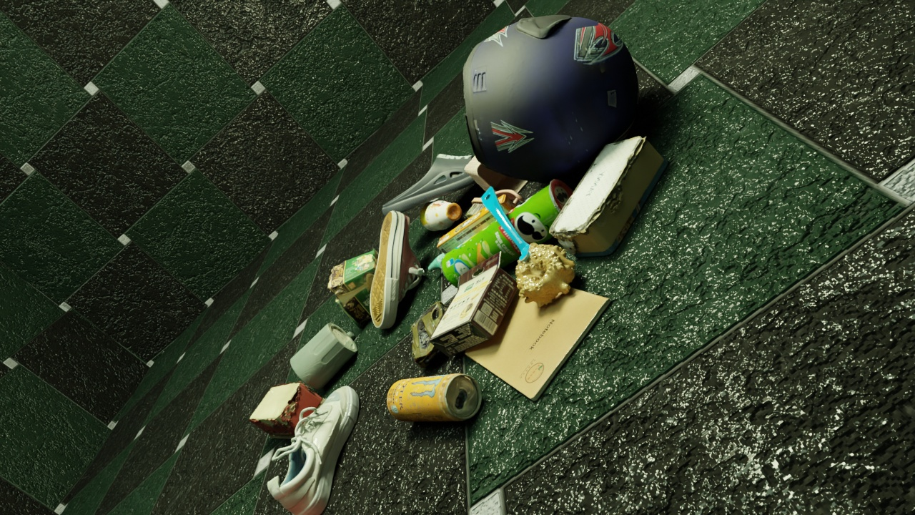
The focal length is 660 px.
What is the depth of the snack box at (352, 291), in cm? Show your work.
Opposite edges: (368, 251), (359, 325)
Physical span across the view ≈ 15.2 cm
Span in the image = √((368 - 359)² + (325 - 251)²) = 75 px
Distance from the camera = focal length · physical span / span in the image = 660 · 15.2 / 75 = 133.8 cm
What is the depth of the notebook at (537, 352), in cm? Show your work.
Opposite edges: (578, 289), (507, 383)
Physical span across the view ≈ 15.1 cm
Span in the image = √((578 - 507)² + (383 - 289)²) = 118 px
Distance from the camera = focal length · physical span / span in the image = 660 · 15.1 / 118 = 84.5 cm
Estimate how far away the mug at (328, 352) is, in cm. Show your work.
Opposite edges: (302, 382), (351, 333)
Physical span across the view ≈ 13.6 cm
Span in the image = √((351 - 302)² + (382 - 333)²) = 69 px
Distance from the camera = focal length · physical span / span in the image = 660 · 13.6 / 69 = 130.1 cm
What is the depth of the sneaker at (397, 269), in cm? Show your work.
Opposite edges: (405, 214), (385, 329)
Physical span across the view ≈ 22.5 cm
Span in the image = √((405 - 385)² + (329 - 214)²) = 117 px
Distance from the camera = focal length · physical span / span in the image = 660 · 22.5 / 117 = 126.9 cm
